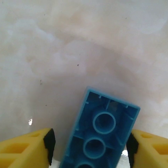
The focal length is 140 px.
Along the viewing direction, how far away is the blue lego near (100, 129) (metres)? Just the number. 0.081
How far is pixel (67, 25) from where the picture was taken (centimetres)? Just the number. 9.4
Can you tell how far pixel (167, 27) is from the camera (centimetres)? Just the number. 9.5
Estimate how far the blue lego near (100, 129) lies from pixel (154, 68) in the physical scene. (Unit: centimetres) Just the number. 5.8
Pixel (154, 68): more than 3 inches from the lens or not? yes
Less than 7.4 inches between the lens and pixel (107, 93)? yes
